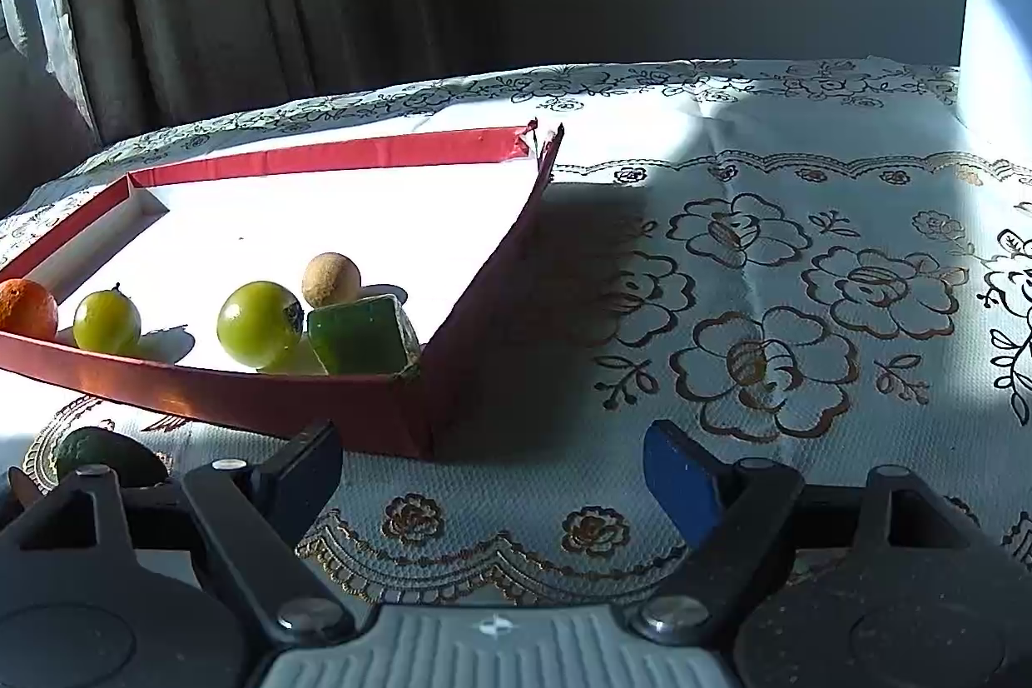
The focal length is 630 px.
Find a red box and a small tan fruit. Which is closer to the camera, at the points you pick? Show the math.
Red box: at (395, 416), depth ≈ 17.7 cm
Small tan fruit: at (330, 281), depth ≈ 25.2 cm
Depths: 17.7 < 25.2
Answer: red box
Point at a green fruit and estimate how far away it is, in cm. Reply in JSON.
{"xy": [260, 318], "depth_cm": 22.4}
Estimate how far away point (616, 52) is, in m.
1.174
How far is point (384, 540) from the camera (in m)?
0.166
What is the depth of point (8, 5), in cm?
62.6
